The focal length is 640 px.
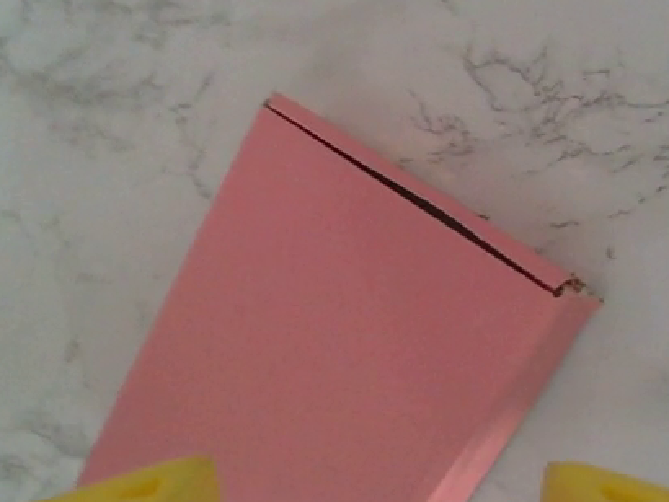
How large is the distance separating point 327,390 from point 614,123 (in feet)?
0.42

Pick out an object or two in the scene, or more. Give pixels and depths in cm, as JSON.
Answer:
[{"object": "paper box", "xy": [346, 405], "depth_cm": 21.3}]

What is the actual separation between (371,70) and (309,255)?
0.265ft

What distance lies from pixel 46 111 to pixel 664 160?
0.32 meters

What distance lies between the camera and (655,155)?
0.625 ft

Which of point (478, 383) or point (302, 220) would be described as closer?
point (478, 383)

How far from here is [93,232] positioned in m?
0.34

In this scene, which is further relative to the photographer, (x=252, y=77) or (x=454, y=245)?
(x=252, y=77)

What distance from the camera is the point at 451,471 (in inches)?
7.54

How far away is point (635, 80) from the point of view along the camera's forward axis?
19.5 centimetres

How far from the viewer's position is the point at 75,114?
0.36 metres

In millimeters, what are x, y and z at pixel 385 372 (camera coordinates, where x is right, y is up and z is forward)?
(17, -39, 206)

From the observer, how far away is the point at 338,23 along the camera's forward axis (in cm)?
26.2

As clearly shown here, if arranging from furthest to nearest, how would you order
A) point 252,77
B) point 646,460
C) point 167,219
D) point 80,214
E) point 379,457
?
1. point 80,214
2. point 167,219
3. point 252,77
4. point 379,457
5. point 646,460

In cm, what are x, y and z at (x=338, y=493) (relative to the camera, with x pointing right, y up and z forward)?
(0.2, -8.0, 21.3)

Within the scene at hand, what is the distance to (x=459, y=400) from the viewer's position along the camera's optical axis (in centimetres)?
19.1

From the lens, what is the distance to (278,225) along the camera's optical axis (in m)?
0.23

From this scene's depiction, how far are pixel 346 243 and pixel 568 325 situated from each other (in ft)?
0.25
